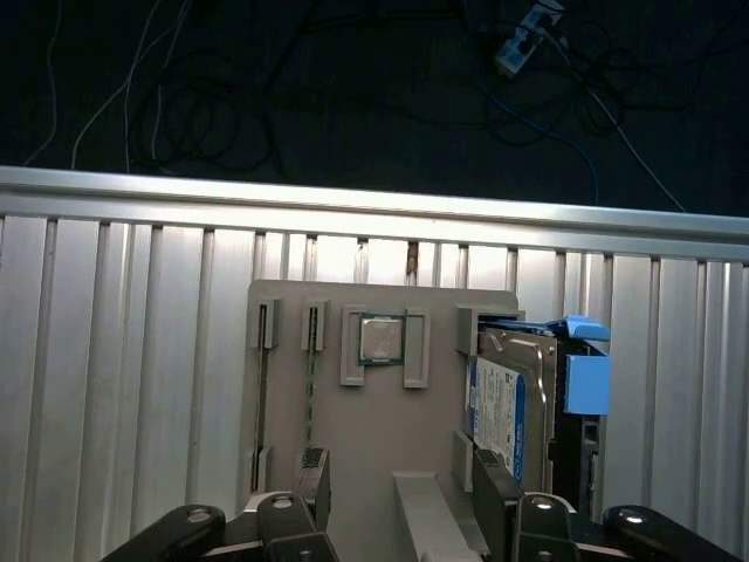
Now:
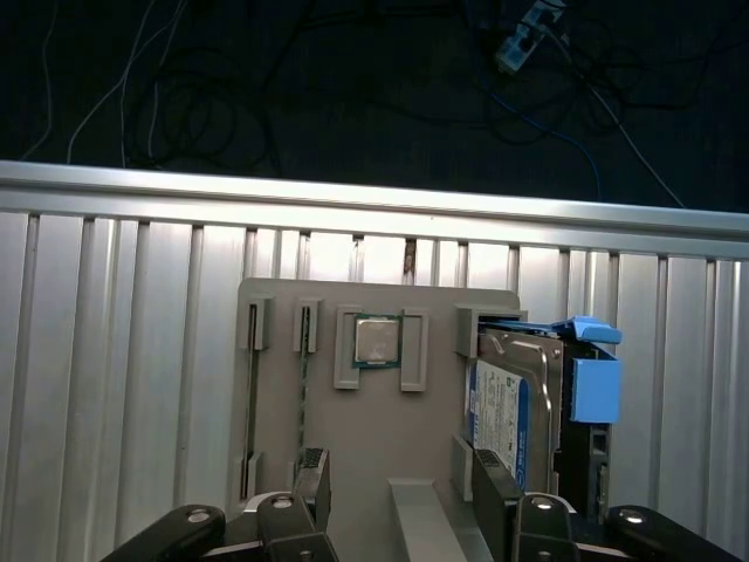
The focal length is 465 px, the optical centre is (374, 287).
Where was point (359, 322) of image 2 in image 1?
[364, 322]
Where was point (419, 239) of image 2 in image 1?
[421, 242]
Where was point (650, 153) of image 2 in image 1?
[647, 155]
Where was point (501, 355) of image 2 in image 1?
[500, 352]
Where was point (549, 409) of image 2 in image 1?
[544, 402]
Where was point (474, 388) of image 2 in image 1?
[474, 384]
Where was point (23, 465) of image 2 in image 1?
[43, 459]
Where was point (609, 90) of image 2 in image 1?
[607, 92]
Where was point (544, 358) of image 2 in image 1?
[540, 355]
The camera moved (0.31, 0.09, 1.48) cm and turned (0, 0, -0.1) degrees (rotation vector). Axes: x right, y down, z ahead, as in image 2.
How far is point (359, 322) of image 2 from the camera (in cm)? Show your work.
Same point in image 1: (364, 322)
Lens distortion: small
Without the rotation = (364, 322) rotated by (0, 0, 0.1) degrees = (364, 322)
Parallax in x = 364 - 359 = 5 px, too small to triangulate
Depth by eye ≈ 32.5 cm
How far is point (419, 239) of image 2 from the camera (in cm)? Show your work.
Same point in image 1: (421, 242)
Lens distortion: small
Without the rotation = (421, 242) rotated by (0, 0, 0.1) degrees = (421, 242)
Parallax in y = 242 - 239 = 3 px, too small to triangulate
Depth by eye ≈ 35.0 cm
